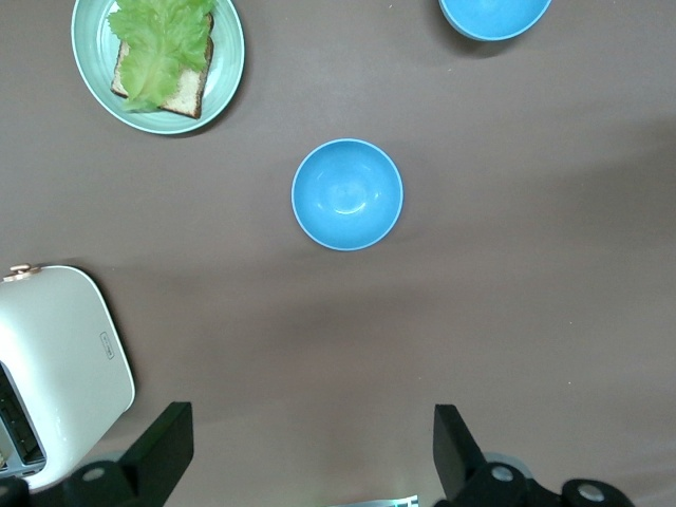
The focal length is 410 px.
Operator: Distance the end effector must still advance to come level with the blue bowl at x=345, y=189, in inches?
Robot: about 15.1 in
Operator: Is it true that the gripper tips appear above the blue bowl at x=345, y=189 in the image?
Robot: no
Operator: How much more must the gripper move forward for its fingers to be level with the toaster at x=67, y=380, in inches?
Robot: about 11.8 in
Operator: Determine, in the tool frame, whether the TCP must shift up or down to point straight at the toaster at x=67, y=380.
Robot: down
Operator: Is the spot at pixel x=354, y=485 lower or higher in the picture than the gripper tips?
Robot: lower
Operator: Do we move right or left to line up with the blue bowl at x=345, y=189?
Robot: right
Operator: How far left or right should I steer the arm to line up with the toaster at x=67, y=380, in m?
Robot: 0.309 m left
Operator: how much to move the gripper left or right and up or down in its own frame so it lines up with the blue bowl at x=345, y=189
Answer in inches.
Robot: 0.6 in right and 4.7 in up
